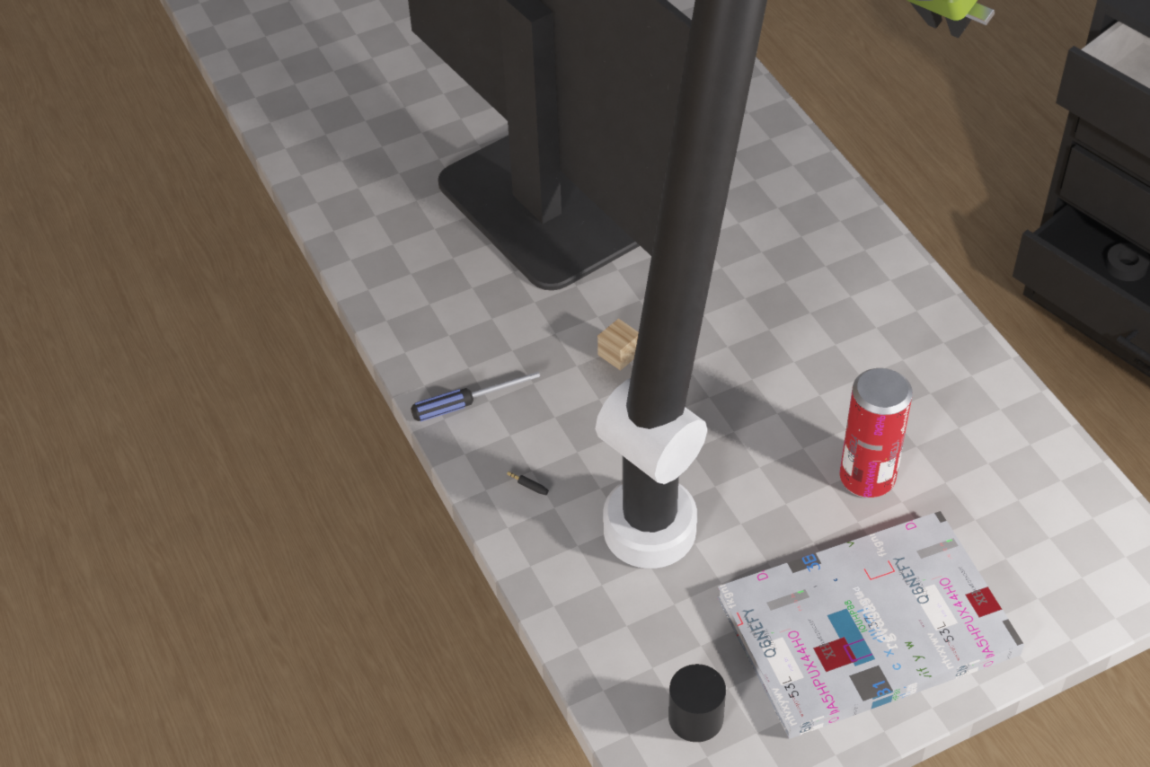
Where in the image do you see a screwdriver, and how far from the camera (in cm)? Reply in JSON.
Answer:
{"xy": [457, 400], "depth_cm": 173.0}

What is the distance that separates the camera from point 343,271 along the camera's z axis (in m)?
1.864

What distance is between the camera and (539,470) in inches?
66.67

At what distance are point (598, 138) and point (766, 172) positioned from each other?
27.5cm

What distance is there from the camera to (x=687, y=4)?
2.129 metres

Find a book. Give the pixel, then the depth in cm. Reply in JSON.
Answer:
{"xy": [867, 623], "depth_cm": 155.6}

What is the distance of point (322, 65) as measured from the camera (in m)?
2.075

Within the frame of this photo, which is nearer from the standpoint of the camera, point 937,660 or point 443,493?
point 937,660

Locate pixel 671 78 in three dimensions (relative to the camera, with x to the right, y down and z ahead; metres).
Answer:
(0.085, -0.268, 1.565)

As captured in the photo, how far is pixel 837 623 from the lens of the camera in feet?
5.108

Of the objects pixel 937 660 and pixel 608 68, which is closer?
pixel 937 660

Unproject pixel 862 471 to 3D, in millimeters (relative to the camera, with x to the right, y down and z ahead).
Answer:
(264, 81, 1631)

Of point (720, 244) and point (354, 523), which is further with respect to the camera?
point (354, 523)

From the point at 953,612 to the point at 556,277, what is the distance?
544 millimetres

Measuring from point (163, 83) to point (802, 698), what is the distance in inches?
87.89

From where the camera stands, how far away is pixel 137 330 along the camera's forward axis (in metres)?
2.951

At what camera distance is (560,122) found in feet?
5.889

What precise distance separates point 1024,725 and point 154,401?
1.425m

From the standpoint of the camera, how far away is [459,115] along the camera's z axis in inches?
79.28
